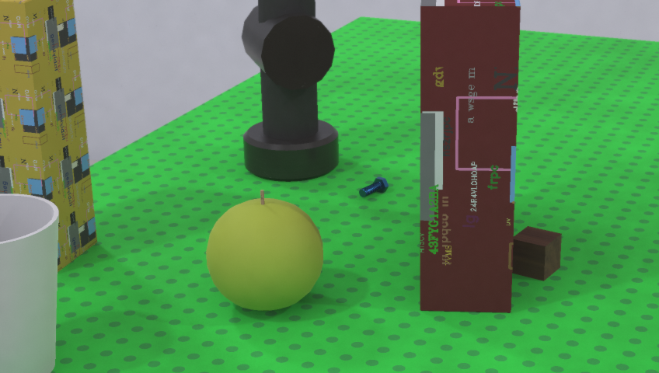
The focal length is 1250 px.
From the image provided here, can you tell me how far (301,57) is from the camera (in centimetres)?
108.6

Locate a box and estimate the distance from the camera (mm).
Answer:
(468, 153), 831 mm

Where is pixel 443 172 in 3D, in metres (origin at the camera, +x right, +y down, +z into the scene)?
(0.076, -0.009, 0.838)

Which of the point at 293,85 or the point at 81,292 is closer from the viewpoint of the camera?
the point at 81,292

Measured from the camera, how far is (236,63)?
3446mm

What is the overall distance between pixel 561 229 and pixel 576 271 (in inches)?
3.13

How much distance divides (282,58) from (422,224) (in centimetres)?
28.5

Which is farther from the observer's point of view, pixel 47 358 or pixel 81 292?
pixel 81 292

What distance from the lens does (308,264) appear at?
855mm

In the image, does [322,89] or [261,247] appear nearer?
[261,247]

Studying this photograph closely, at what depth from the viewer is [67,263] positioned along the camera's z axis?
964 mm

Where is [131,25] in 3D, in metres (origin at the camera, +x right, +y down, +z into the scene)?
(-0.545, -0.445, 3.451)

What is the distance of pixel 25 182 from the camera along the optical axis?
3.044 ft

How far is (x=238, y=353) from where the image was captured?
826 millimetres

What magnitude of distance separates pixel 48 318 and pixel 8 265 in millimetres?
56

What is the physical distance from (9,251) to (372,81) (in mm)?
724

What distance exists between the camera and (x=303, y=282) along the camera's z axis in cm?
85.8

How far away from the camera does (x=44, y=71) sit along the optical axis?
906 millimetres

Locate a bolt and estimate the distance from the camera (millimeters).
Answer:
(374,187), 1080 millimeters
